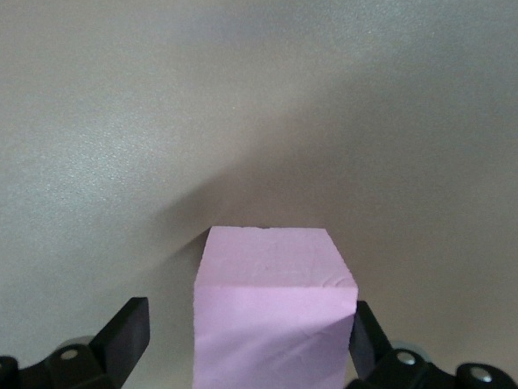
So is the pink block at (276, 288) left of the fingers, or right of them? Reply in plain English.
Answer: The pink block at (276, 288) is positioned to the gripper's right.
